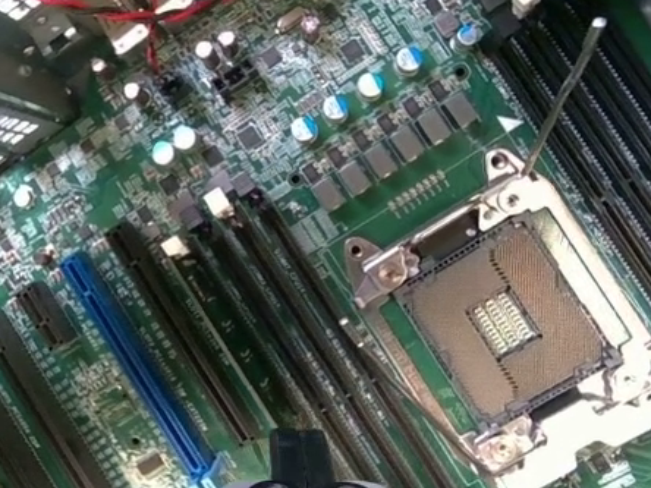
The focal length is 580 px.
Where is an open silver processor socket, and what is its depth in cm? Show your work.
Position in the image: (509, 317)
Edges: (440, 219), (589, 449)
Size in the image = sqrt((589 - 440)^2 + (449 - 219)^2) = 274 px
Actual size ≈ 8.8 cm
Depth = focal length * actual size / size in the image = 580 * 8.8 / 274 = 18.6 cm
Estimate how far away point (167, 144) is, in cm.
20.2
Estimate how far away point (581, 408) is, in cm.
18.9
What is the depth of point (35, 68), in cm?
19.9
